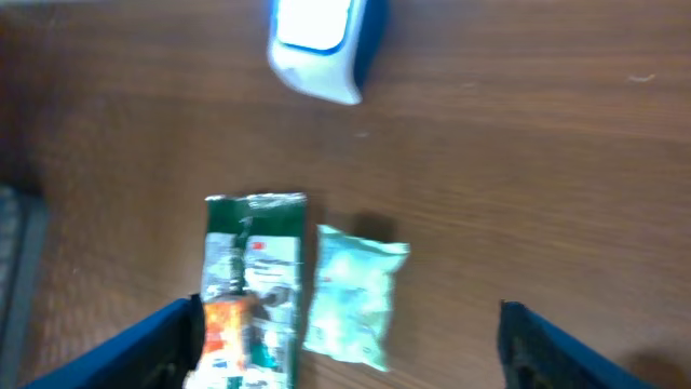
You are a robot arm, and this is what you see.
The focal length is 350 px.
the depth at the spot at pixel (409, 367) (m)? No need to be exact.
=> Close to 0.32 m.
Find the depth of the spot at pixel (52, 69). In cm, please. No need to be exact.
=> About 60 cm.
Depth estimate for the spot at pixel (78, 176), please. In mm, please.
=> 536 mm, roughly.
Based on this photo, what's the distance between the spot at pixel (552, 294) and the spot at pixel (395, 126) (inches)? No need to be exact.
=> Just about 8 in.
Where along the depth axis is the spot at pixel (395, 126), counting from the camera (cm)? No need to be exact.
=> It's about 35 cm away.
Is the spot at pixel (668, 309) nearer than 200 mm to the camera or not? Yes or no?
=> no
